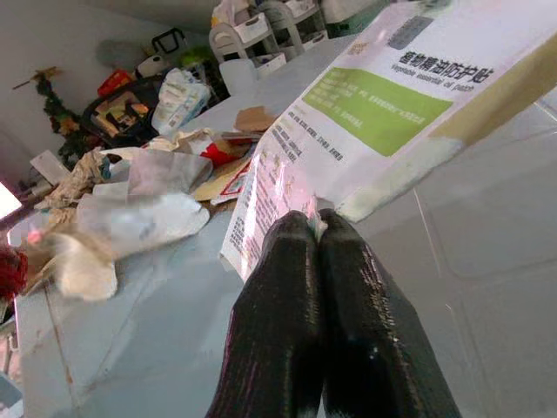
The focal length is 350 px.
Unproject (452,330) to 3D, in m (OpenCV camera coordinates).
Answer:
(0.072, 0.052, 0.146)

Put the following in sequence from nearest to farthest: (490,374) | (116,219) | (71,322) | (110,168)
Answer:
(490,374)
(71,322)
(116,219)
(110,168)

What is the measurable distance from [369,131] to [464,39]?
0.121ft

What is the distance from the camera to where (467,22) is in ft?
0.348

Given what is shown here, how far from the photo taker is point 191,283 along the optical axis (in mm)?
253

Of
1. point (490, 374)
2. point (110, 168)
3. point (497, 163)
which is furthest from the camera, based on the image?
point (110, 168)

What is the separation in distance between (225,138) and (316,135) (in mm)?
295

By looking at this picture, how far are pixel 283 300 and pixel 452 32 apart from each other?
10.1 cm

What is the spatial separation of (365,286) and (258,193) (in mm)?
104

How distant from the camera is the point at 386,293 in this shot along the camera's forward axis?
0.064 m

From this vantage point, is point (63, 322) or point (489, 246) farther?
point (63, 322)

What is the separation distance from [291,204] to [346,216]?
0.031 m

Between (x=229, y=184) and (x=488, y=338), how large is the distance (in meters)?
0.253

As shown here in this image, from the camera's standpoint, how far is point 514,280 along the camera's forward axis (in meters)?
0.152

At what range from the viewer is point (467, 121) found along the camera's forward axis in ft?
0.281

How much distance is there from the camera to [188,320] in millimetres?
222

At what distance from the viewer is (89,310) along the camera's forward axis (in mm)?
278

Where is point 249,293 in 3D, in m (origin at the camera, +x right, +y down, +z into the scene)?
(-0.005, 0.017, 0.065)

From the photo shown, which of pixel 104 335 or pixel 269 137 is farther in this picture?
pixel 104 335

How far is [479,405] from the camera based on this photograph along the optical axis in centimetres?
12.5

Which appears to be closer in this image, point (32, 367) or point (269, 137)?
point (269, 137)

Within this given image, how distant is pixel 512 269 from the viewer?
15.6cm

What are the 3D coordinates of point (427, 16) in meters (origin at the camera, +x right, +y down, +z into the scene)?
(0.054, -0.068, 0.128)
